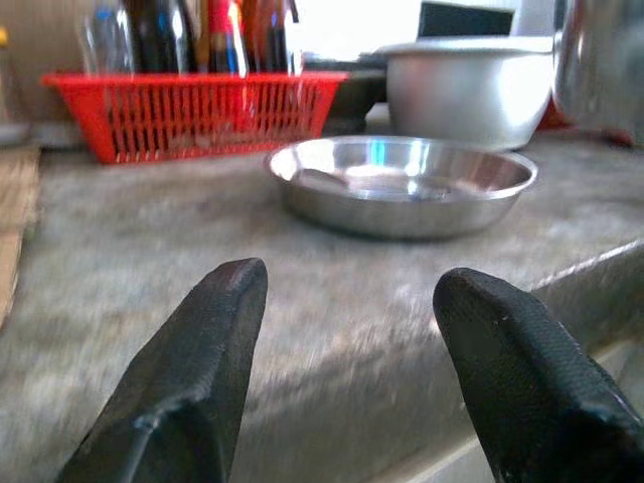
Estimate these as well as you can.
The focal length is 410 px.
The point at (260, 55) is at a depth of 0.458 metres.
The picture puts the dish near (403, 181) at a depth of 0.341 metres.
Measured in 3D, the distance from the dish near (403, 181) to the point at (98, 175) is 0.271 metres.
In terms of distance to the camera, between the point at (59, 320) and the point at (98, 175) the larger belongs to the point at (98, 175).
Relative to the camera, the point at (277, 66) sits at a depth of 0.463 metres.
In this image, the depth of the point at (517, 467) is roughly 0.065 metres.
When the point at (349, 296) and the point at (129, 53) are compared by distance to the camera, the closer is the point at (349, 296).
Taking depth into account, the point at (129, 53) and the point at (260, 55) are 0.136 metres apart.
